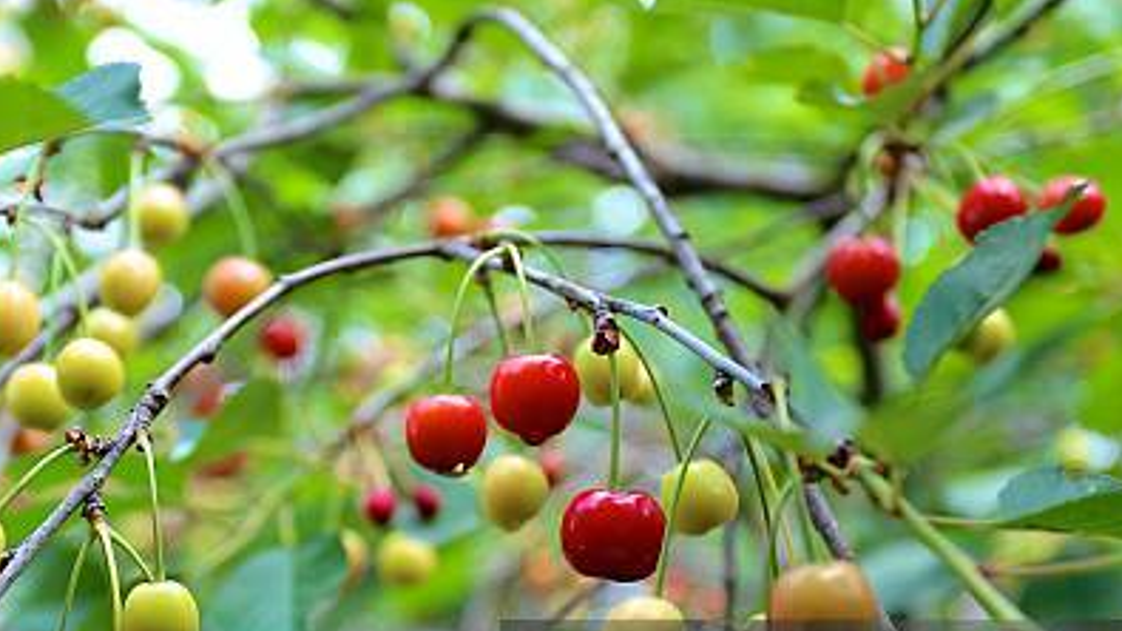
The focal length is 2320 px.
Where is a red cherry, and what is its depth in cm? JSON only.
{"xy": [614, 532], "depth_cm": 38.0}
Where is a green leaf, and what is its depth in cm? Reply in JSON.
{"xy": [15, 112], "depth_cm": 36.1}
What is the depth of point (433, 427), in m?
0.410
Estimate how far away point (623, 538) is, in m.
0.380
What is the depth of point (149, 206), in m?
0.505
